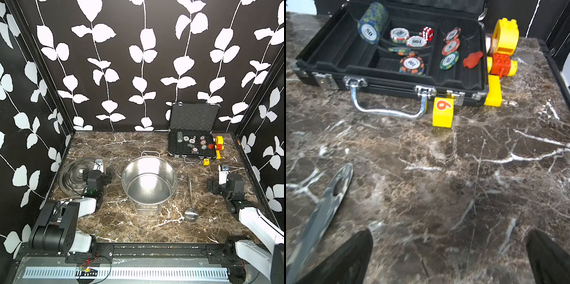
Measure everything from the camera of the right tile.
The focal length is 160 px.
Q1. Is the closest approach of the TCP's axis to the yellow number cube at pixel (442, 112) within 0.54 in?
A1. nope

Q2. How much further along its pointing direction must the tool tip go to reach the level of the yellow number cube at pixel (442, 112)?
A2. The yellow number cube at pixel (442, 112) is 0.147 m ahead.

